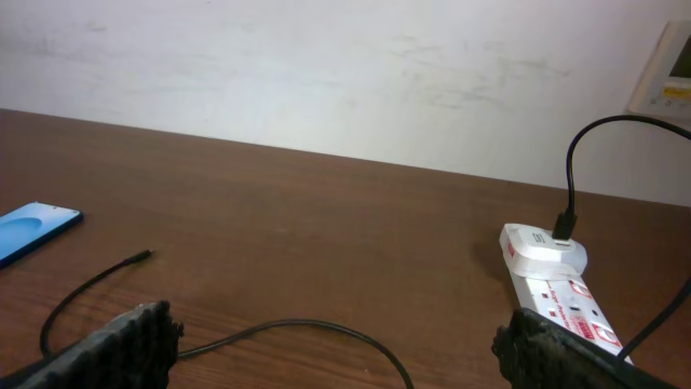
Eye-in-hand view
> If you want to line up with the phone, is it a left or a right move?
Easy: left.
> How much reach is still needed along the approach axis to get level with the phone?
Around 26.5 centimeters forward.
